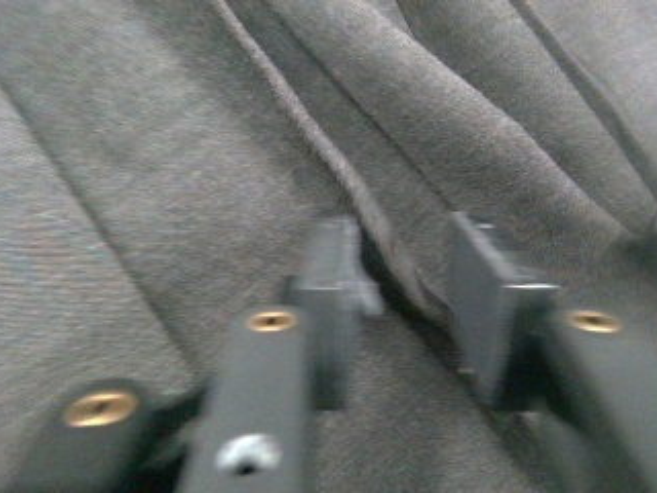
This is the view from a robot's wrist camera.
> Does the raised pleat ridge at (x=389, y=255) fall at a range of less than 30 cm from the camera? Answer yes or no.
Yes.
> As seen in the photo, which lies farther from the camera: the spot at pixel (x=345, y=190) or the spot at pixel (x=148, y=44)?
spot at pixel (x=345, y=190)
> So how far away from us is the spot at pixel (x=259, y=366) in this picture in cm? Roughly is fine. Just the number.
6
